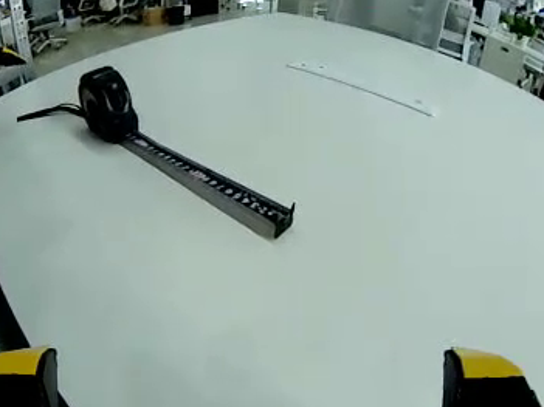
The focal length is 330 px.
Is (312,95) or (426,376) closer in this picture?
(426,376)

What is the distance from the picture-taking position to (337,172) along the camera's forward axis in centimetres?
35.9

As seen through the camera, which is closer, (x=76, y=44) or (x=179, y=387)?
(x=179, y=387)

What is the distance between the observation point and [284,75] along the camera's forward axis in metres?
0.588

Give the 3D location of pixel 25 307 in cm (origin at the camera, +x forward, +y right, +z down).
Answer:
(19.8, -19.4, 8.5)

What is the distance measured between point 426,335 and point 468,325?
4.4 cm

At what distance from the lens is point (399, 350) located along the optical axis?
20.7 cm

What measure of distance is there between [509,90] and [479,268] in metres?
0.835

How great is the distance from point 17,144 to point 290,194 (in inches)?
15.72

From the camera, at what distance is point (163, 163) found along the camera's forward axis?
1.093ft

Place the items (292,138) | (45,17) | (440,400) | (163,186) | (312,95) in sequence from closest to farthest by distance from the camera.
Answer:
(440,400)
(163,186)
(292,138)
(312,95)
(45,17)

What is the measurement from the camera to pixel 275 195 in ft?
1.058

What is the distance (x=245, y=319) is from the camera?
0.722 feet

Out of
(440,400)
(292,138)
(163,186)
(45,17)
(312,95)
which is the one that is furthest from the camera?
(45,17)

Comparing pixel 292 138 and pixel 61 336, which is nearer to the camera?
pixel 61 336

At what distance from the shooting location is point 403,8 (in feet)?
3.207

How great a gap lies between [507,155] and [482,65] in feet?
9.307

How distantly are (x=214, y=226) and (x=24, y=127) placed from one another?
1.300 ft

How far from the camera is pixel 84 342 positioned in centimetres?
18.8

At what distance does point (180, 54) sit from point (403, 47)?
2.325 feet

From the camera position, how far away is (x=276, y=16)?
1124mm

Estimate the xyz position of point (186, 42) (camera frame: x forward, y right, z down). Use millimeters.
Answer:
(760, -213, -420)

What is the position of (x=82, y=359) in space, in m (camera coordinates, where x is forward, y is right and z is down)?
(0.179, -0.126, 0.108)
